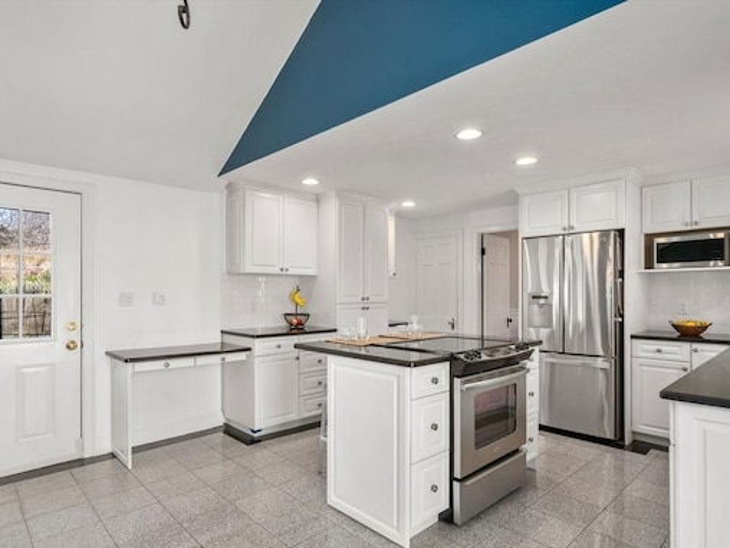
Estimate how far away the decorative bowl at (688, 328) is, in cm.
364.6
